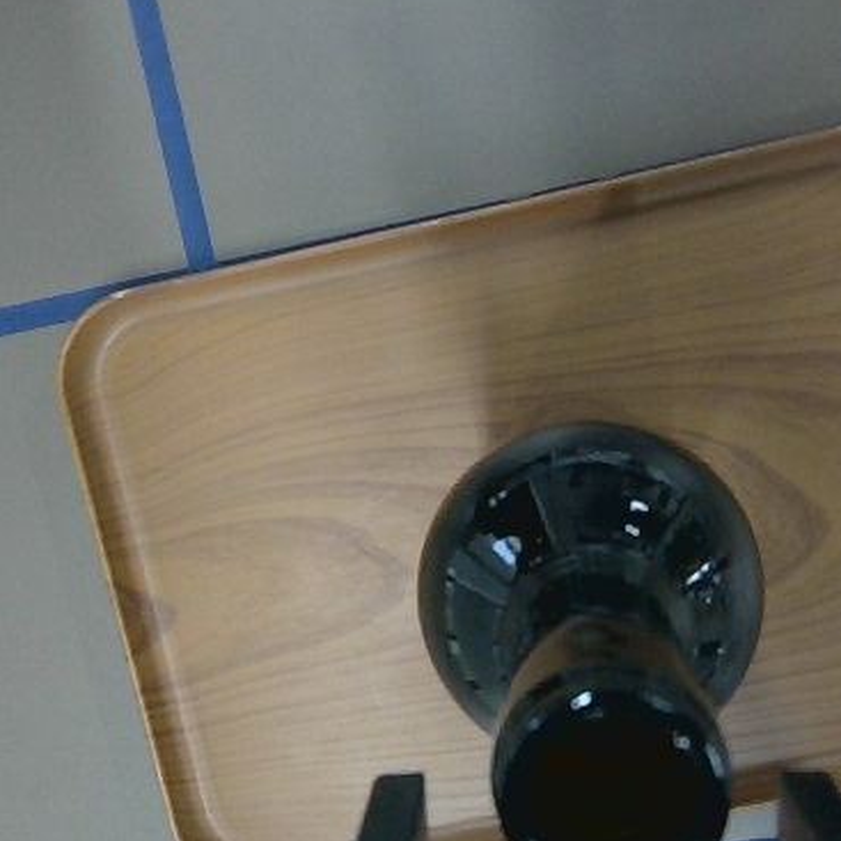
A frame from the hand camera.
<question>side-to-side offset of the tray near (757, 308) from fingertips</question>
<answer>2.7 inches right</answer>
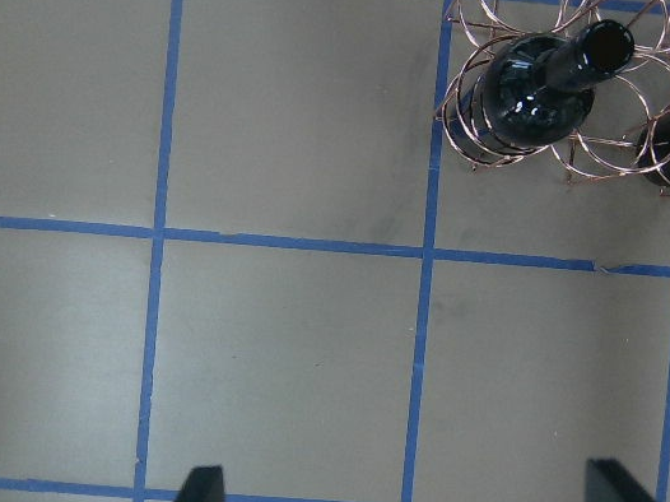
<question>side-to-side offset of the bottle near (534, 94) from fingertips</question>
<answer>3.7 inches right</answer>
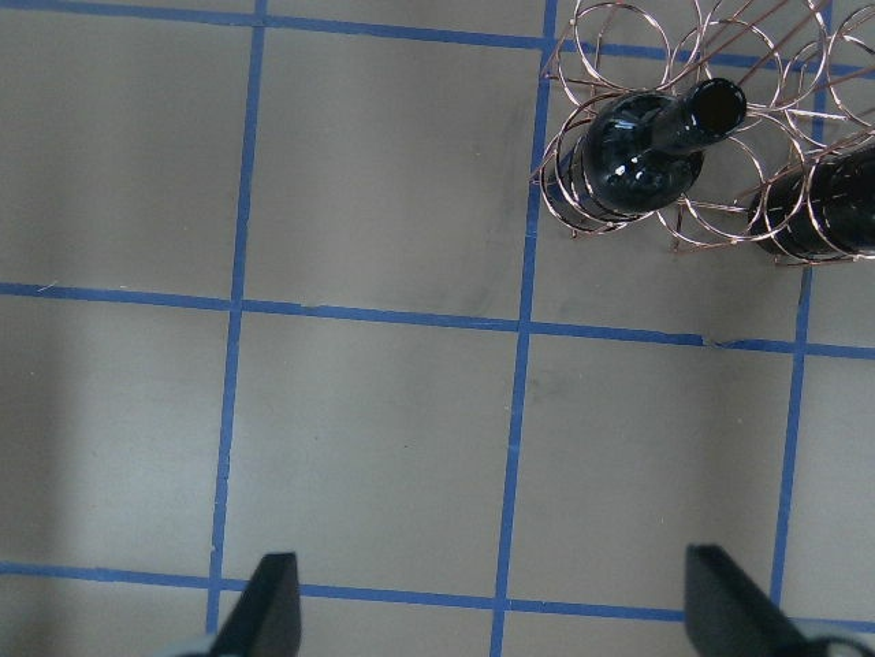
<question>side-to-side offset of the bottle near (842, 181) from fingertips</question>
<answer>9.6 inches right</answer>
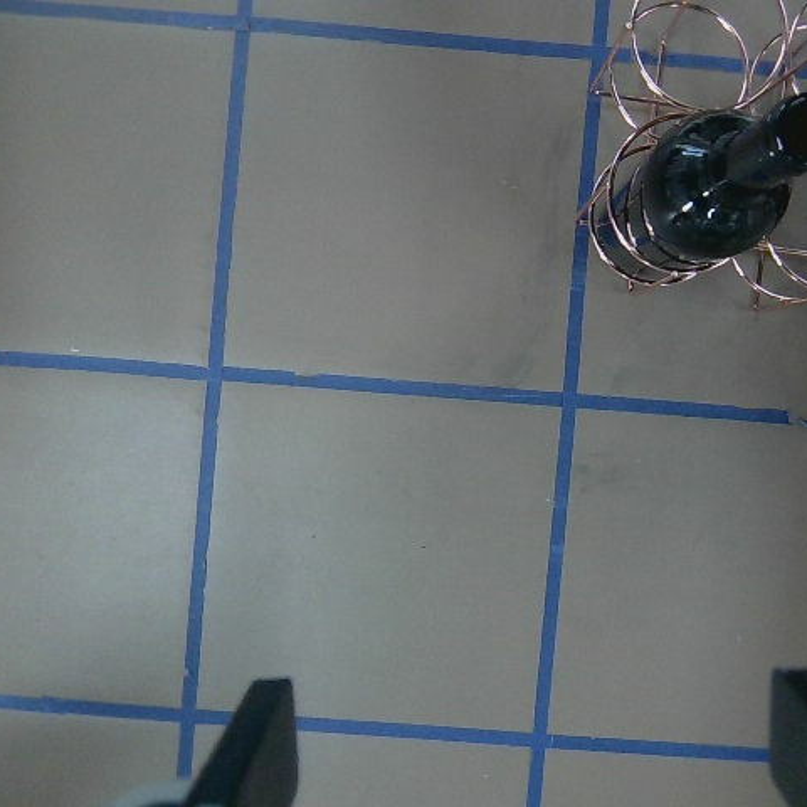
<question>side-to-side offset of the bottle near (706, 194) from fingertips</question>
<answer>3.8 inches right</answer>
